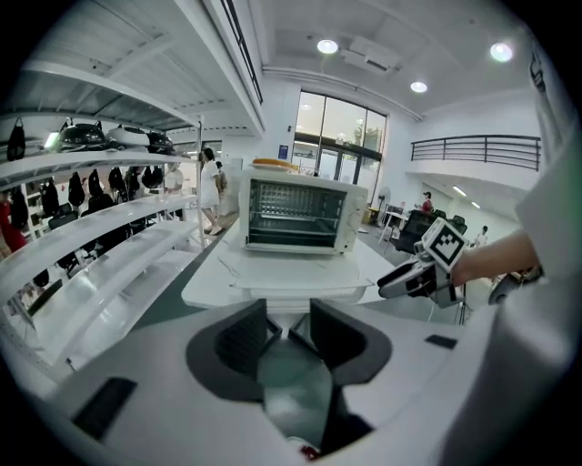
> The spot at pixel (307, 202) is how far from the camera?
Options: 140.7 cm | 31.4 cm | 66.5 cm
66.5 cm
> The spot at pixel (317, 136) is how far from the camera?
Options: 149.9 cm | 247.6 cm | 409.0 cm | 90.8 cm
409.0 cm
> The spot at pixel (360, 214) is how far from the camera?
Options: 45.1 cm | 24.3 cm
45.1 cm
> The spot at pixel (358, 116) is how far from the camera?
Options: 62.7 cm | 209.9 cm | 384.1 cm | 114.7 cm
384.1 cm
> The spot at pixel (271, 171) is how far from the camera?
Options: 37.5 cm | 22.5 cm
37.5 cm
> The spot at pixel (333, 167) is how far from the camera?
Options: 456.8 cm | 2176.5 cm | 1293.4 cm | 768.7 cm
456.8 cm
